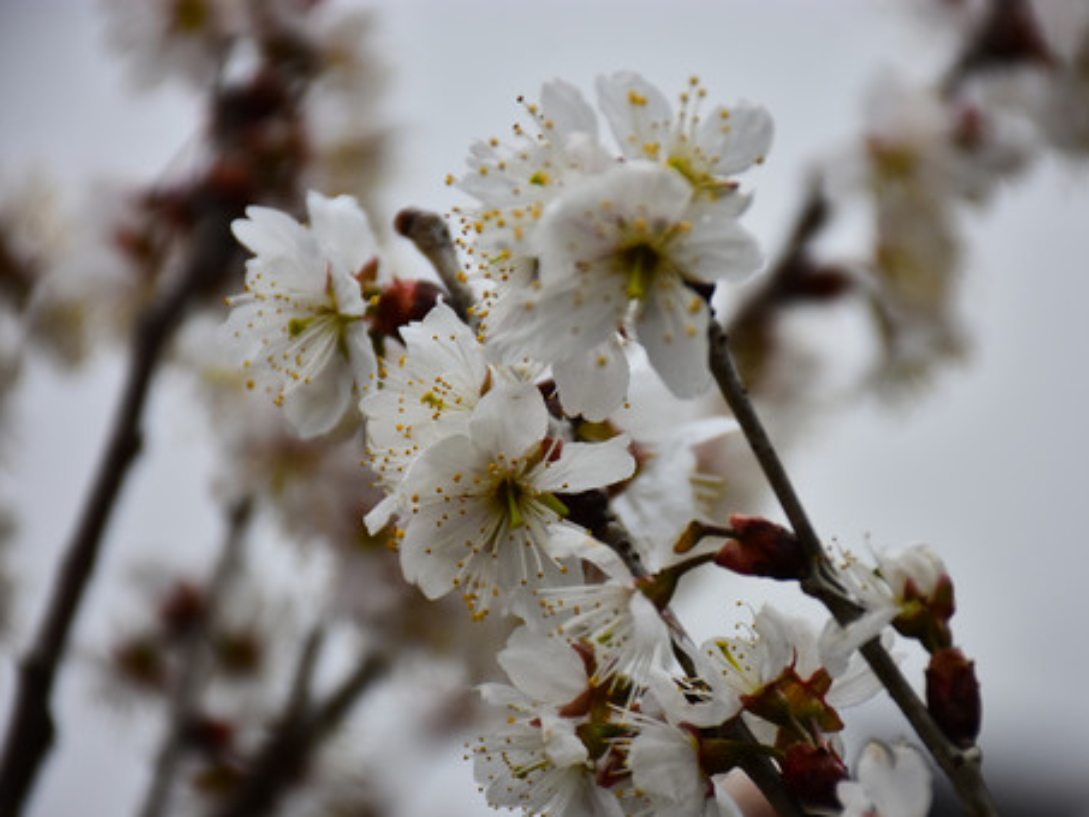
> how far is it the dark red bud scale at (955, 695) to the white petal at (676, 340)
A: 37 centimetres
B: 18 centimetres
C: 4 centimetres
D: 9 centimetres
C
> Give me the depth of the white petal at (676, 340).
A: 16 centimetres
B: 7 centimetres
A
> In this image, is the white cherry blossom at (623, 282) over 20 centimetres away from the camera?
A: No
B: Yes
A
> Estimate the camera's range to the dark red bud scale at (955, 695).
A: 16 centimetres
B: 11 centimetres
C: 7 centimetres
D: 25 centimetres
A
